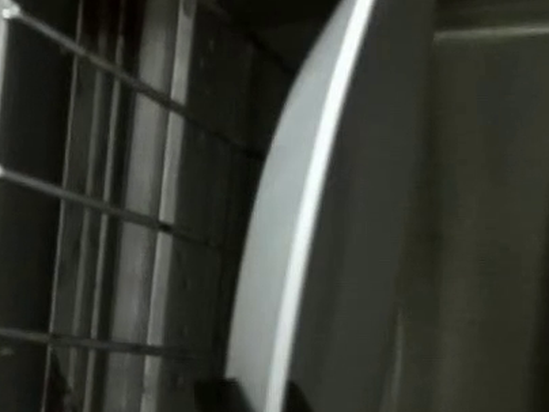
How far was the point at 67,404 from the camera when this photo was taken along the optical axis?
0.262 metres

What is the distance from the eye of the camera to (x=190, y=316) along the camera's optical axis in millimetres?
291

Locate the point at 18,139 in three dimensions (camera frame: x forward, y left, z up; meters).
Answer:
(0.251, 0.065, 0.018)

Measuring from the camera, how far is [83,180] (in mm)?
269

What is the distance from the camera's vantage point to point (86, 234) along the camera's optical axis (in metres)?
0.268

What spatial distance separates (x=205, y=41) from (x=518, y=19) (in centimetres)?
11.6

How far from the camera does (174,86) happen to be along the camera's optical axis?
28.0 centimetres

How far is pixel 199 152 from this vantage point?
11.40 inches

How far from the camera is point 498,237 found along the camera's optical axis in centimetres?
35.3

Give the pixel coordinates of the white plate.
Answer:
[298, 186]

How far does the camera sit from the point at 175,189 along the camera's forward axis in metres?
0.280

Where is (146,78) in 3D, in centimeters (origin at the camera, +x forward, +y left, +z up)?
(28.0, 3.6, 3.5)
